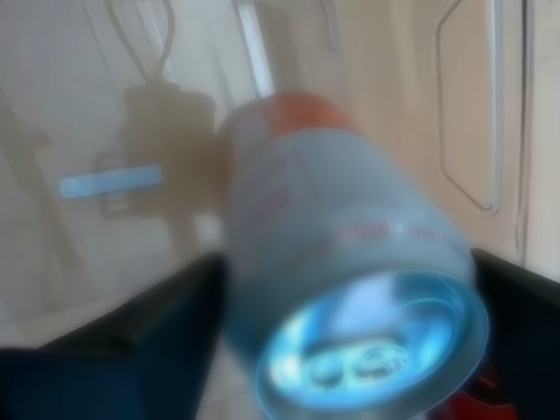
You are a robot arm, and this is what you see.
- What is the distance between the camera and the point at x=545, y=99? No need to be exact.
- 237 mm
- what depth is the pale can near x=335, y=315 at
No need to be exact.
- 81 mm
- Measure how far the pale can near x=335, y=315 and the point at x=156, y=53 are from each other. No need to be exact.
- 155 mm
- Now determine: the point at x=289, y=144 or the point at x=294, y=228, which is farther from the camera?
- the point at x=289, y=144
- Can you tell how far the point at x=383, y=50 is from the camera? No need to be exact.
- 206 mm
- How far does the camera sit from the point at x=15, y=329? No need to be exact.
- 193 mm
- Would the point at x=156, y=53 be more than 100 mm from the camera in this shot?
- yep
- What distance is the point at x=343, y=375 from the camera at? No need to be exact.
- 91 mm
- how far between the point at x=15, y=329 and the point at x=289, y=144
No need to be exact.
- 173 mm
